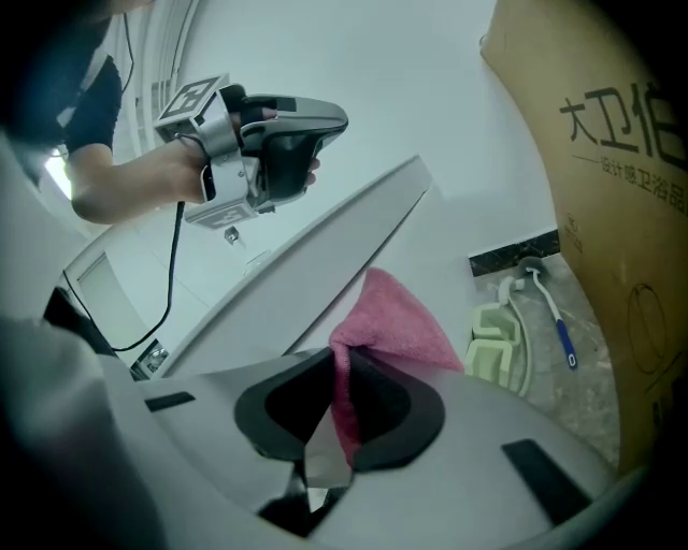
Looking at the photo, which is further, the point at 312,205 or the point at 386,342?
the point at 312,205

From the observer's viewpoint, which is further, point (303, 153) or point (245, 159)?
point (303, 153)

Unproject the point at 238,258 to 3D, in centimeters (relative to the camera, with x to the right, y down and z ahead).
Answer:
(-132.6, -17.2, 181.5)

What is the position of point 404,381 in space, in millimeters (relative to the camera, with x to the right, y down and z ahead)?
(28, 50, 64)

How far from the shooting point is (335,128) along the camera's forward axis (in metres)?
0.135

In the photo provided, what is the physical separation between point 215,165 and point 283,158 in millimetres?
65

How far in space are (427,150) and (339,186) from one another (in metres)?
0.356

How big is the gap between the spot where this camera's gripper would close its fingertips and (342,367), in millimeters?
14

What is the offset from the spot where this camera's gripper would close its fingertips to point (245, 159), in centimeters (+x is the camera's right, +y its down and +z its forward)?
(-7.7, -14.9, 0.3)

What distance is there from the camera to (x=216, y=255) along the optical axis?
79.92 inches

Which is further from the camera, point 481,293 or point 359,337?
point 481,293

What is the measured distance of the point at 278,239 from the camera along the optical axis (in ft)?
3.515

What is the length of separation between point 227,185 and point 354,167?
55.9 centimetres

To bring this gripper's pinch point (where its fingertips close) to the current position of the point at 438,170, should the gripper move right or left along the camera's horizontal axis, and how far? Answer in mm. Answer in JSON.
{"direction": "right", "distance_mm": 296}

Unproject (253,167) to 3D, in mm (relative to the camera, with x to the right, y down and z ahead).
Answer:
(-77, -89, 112)

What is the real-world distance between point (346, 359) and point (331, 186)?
2.246 ft

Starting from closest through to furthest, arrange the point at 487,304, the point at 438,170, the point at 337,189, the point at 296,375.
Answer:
the point at 296,375 < the point at 487,304 < the point at 438,170 < the point at 337,189

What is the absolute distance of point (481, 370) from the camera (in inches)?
10.66

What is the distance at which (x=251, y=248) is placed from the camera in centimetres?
141.8

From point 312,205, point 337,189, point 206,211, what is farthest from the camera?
point 312,205

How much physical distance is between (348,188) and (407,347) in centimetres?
63.7

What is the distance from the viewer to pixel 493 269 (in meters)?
0.480

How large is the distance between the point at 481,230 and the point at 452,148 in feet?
0.909

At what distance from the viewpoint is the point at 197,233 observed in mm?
1893

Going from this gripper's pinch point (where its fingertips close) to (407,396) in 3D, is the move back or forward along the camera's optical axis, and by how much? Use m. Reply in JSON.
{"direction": "back", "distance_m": 0.051}

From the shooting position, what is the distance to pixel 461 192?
41.6 cm

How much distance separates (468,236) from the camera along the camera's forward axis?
481 mm
